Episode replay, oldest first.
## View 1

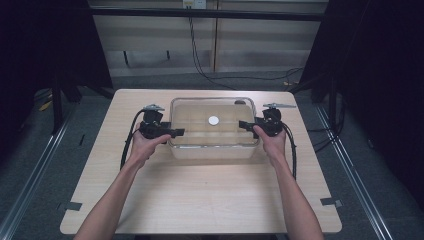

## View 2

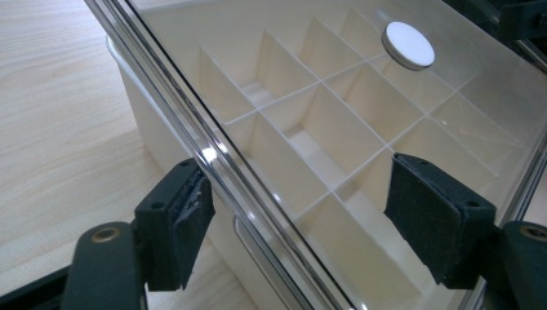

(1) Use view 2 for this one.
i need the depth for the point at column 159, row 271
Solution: ~7 cm
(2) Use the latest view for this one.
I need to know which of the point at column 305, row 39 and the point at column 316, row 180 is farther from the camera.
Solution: The point at column 305, row 39
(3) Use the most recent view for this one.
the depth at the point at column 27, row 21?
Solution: ~22 cm
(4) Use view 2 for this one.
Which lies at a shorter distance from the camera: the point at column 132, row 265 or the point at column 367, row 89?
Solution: The point at column 132, row 265
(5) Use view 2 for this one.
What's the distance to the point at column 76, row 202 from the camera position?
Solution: ~16 cm
